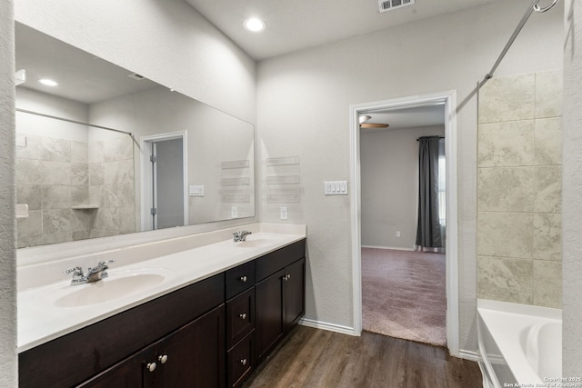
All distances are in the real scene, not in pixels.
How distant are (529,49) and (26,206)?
3.02 m

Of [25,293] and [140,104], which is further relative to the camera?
[140,104]

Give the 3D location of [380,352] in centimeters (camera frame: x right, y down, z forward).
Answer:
(69, 121, 208)

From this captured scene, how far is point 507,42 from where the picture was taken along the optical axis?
69.6 inches

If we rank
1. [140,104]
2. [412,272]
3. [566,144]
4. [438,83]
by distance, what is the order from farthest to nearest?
[412,272]
[438,83]
[140,104]
[566,144]

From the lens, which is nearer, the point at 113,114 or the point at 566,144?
the point at 566,144

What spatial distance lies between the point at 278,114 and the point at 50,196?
1.88 meters

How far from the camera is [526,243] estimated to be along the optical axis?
5.99ft

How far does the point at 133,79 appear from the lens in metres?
1.58

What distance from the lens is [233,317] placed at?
1.54 m

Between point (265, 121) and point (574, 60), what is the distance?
2.28 m

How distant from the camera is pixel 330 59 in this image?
2.44m

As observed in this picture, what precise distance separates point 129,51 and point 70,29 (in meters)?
0.29

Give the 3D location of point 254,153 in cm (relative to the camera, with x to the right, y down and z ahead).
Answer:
(-37, -41, 270)

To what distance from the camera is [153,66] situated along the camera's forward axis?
1.69 m

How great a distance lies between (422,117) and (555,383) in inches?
169

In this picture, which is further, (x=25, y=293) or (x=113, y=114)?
(x=113, y=114)

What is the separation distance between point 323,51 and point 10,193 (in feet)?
8.15

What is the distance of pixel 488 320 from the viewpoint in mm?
1789

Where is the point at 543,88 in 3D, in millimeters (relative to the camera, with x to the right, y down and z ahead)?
(1649, -689, 1771)

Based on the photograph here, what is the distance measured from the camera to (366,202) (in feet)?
19.2

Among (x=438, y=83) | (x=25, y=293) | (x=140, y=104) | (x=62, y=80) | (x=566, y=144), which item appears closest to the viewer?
(x=566, y=144)

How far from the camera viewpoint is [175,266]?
147 centimetres
